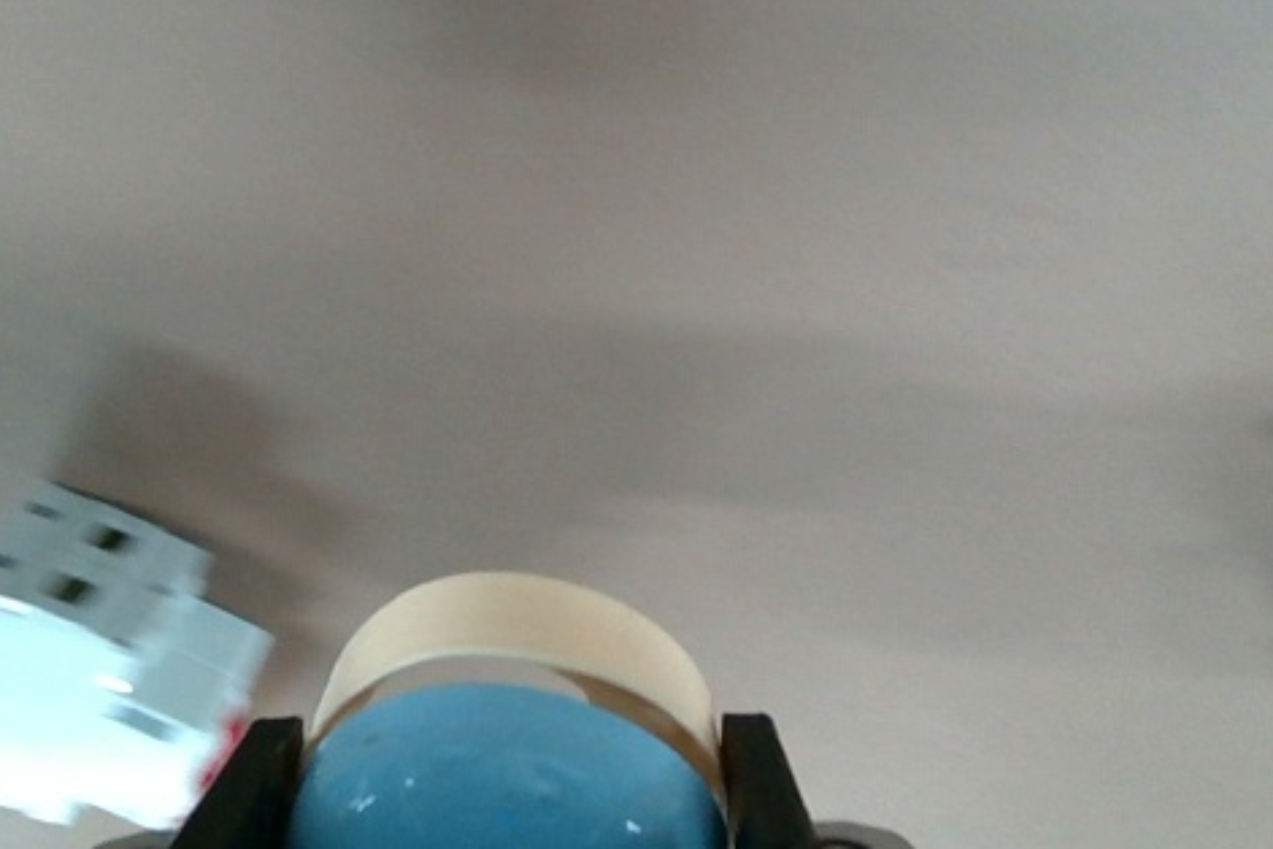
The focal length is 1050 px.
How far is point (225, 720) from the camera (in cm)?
24.8
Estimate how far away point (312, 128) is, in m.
0.196
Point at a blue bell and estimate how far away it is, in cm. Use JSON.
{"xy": [504, 847], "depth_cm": 11.5}
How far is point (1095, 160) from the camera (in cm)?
18.0
